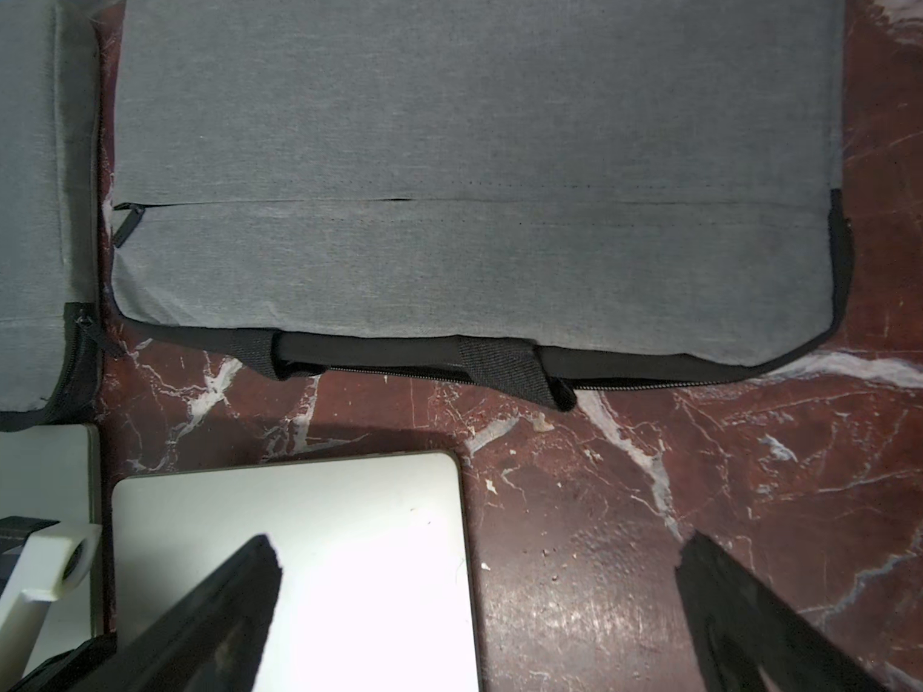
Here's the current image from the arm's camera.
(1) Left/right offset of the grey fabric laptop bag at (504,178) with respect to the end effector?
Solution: The left-right offset of the grey fabric laptop bag at (504,178) with respect to the end effector is 1.1 cm right.
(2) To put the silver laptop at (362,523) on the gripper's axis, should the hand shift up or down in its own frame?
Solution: In the end effector's frame, pointing straight at the silver laptop at (362,523) requires the gripper to move down.
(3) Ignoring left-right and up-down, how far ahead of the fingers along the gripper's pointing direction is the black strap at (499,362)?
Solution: Projected onto the approach axis, the distance from the fingertips to the black strap at (499,362) comes to 9.3 cm.
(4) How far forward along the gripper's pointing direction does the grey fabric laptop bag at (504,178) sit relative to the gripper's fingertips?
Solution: The grey fabric laptop bag at (504,178) lies ahead of the gripper tips, along the gripper axis, by 13.8 cm.
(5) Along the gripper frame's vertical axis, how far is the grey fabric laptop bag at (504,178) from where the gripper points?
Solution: Aligning the fingers with the grey fabric laptop bag at (504,178), as seen in the wrist camera, takes a vertical move of 5.9 cm up.
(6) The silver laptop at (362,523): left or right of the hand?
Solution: Aligning the TCP with the silver laptop at (362,523) requires a shift to the left.
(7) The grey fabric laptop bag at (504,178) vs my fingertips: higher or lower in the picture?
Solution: In the picture, the grey fabric laptop bag at (504,178) appears higher than the fingertips.
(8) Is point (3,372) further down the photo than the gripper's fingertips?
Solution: No.
